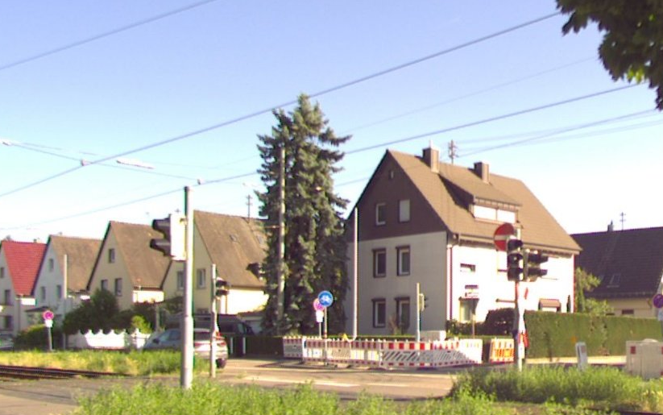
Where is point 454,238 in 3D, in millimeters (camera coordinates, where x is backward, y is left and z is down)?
(-41444, -6381, 1489)

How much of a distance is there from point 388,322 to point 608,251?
26.9m

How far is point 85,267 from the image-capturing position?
277ft

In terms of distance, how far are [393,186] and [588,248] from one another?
2654cm

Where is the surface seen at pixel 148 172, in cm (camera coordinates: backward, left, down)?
(-4022, 821, -141)

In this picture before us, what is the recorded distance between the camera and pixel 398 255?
44611mm

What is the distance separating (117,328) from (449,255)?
31.8m

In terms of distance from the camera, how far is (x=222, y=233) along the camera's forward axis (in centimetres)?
6412

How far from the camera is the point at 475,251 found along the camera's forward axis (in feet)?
142

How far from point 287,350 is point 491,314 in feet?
36.4

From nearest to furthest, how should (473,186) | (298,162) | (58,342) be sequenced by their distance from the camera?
(298,162), (473,186), (58,342)

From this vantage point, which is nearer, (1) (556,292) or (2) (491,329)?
(2) (491,329)

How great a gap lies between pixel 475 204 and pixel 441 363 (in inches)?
626

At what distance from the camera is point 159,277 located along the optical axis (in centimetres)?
7266

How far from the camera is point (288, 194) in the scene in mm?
45346

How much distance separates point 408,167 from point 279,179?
7.12m

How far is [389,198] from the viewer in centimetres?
4590

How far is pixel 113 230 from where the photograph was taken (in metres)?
74.5

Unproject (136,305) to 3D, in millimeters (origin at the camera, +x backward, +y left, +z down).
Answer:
(-70403, 15683, 8029)

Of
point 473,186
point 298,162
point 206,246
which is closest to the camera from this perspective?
point 298,162

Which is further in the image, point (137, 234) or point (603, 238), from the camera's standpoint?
point (137, 234)

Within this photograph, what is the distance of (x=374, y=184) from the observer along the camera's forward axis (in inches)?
1847

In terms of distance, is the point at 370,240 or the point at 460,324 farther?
the point at 370,240
